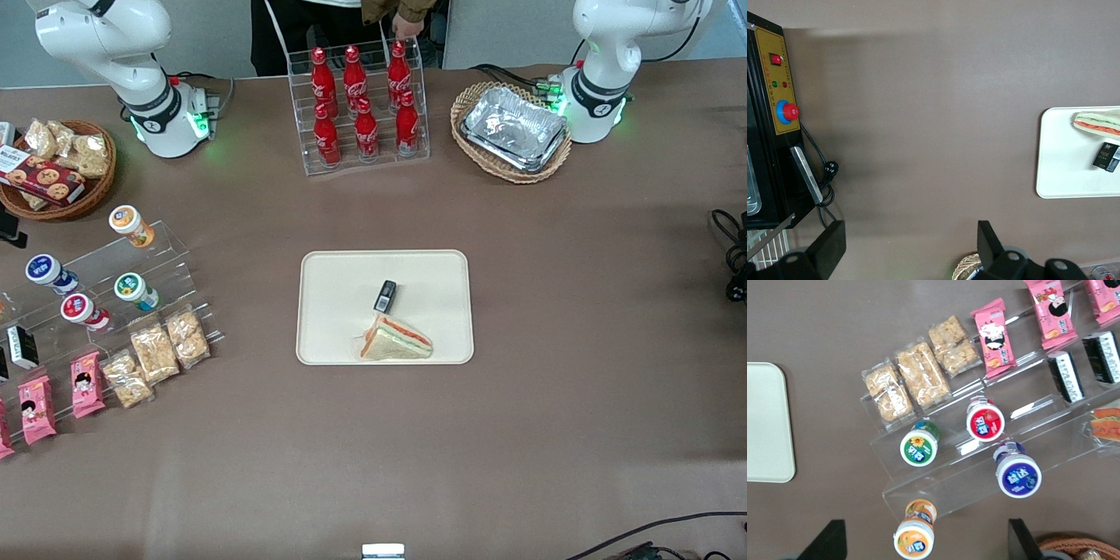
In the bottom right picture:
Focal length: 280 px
Query: Check the photo: how much farther is the cream tray @ (749, 422) than the orange-lidded bottle @ (914, 530)? No need to be exact.
Result: About 25 centimetres
Query: Check the photo: how much farther is point (952, 327) than the green gum @ (919, 445)? No need to be exact.
Result: About 9 centimetres
Query: Check the photo: how much farther is point (854, 349) than point (1075, 356)? No need to be exact.
Result: About 7 centimetres
Query: Check the photo: how much farther is point (997, 289) than point (1084, 435)? No need to be exact.
Result: About 10 centimetres
